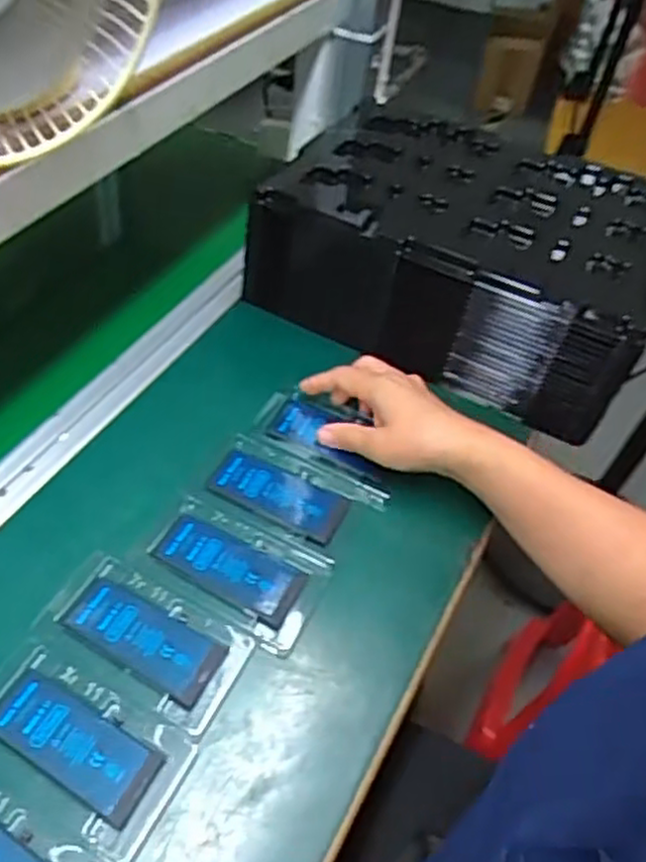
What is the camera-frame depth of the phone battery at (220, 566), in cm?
50.3
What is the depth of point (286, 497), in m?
0.55
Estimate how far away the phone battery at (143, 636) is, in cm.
46.7
